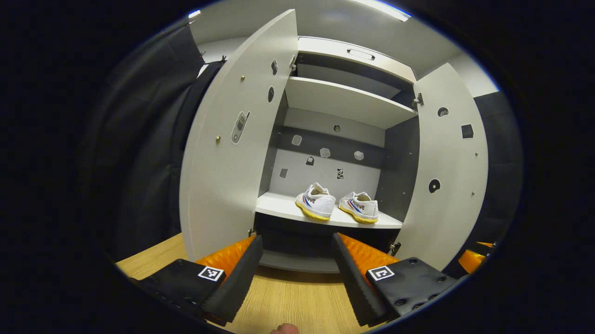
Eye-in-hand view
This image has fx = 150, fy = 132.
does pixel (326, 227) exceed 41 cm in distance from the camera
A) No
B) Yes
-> B
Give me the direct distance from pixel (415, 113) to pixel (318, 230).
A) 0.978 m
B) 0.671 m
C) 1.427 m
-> B
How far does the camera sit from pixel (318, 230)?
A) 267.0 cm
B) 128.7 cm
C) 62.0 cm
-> C
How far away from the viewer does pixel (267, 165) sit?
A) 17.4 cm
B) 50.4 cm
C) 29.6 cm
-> B
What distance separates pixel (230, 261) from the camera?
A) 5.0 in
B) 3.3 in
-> B
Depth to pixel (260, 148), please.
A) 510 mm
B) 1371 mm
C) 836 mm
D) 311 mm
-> D
